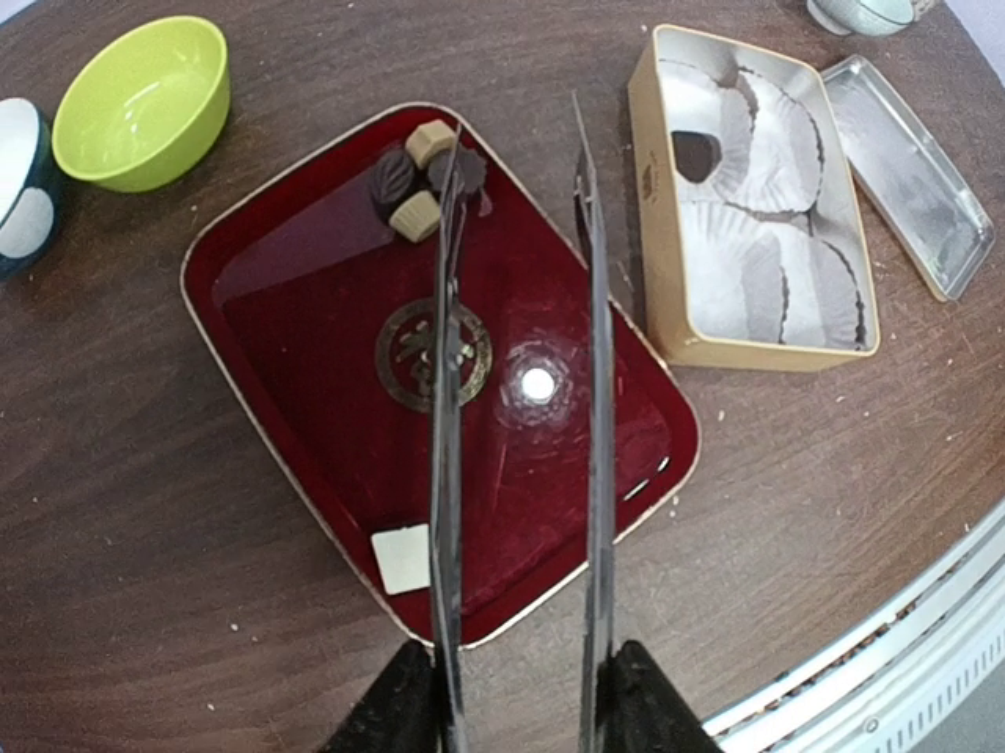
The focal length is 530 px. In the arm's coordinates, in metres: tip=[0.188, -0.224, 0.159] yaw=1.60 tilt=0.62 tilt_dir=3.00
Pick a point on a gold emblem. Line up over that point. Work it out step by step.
Gold emblem: at (402, 356)
Spot straight below the gripper: (481, 563)
Gap right in the picture ≈ -0.039 m
Gap up in the picture ≈ 0.096 m
Picture right, in the arm's axes = (cos(yaw), sin(yaw)) = (cos(1.60), sin(1.60)) = (-0.029, 1.000)
Picture up, in the arm's axes = (-sin(yaw), cos(yaw)) = (-1.000, -0.029)
Move = gap right · picture right + gap up · picture up = -0.039 · (-0.029, 1.000) + 0.096 · (-1.000, -0.029) = (-0.095, -0.042) m
Goal = tip + move = (0.188, -0.224) + (-0.095, -0.042) = (0.093, -0.266) m
Length of the move = √((-0.095)² + (-0.042)²) = 0.104 m
Lined up before the move (within 0.02 m)? 0.104 ≥ 0.02, so no
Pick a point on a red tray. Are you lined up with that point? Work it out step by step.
Red tray: at (305, 294)
Spot straight below the gripper: (481, 563)
Gap right in the picture ≈ -0.091 m
Gap up in the picture ≈ 0.127 m
Picture right, in the arm's axes = (cos(yaw), sin(yaw)) = (cos(1.60), sin(1.60)) = (-0.029, 1.000)
Picture up, in the arm's axes = (-sin(yaw), cos(yaw)) = (-1.000, -0.029)
Move = gap right · picture right + gap up · picture up = -0.091 · (-0.029, 1.000) + 0.127 · (-1.000, -0.029) = (-0.124, -0.095) m
Goal = tip + move = (0.188, -0.224) + (-0.124, -0.095) = (0.064, -0.319) m
Length of the move = √((-0.124)² + (-0.095)²) = 0.156 m
Lined up (within 0.02 m)? 0.156 ≥ 0.02, so no
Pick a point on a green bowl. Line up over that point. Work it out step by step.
Green bowl: at (145, 109)
Spot straight below the gripper: (481, 563)
Gap right in the picture ≈ -0.220 m
Gap up in the picture ≈ 0.249 m
Picture right, in the arm's axes = (cos(yaw), sin(yaw)) = (cos(1.60), sin(1.60)) = (-0.029, 1.000)
Picture up, in the arm's axes = (-sin(yaw), cos(yaw)) = (-1.000, -0.029)
Move = gap right · picture right + gap up · picture up = -0.220 · (-0.029, 1.000) + 0.249 · (-1.000, -0.029) = (-0.243, -0.227) m
Goal = tip + move = (0.188, -0.224) + (-0.243, -0.227) = (-0.055, -0.451) m
Length of the move = √((-0.243)² + (-0.227)²) = 0.333 m
Lined up before the move (within 0.02 m)? 0.333 ≥ 0.02, so no
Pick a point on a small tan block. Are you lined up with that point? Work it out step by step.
Small tan block: at (416, 218)
Spot straight below the gripper: (481, 563)
Gap right in the picture ≈ -0.036 m
Gap up in the picture ≈ 0.160 m
Picture right, in the arm's axes = (cos(yaw), sin(yaw)) = (cos(1.60), sin(1.60)) = (-0.029, 1.000)
Picture up, in the arm's axes = (-sin(yaw), cos(yaw)) = (-1.000, -0.029)
Move = gap right · picture right + gap up · picture up = -0.036 · (-0.029, 1.000) + 0.160 · (-1.000, -0.029) = (-0.159, -0.041) m
Goal = tip + move = (0.188, -0.224) + (-0.159, -0.041) = (0.029, -0.265) m
Length of the move = √((-0.159)² + (-0.041)²) = 0.164 m
Lined up (within 0.02 m)? 0.164 ≥ 0.02, so no
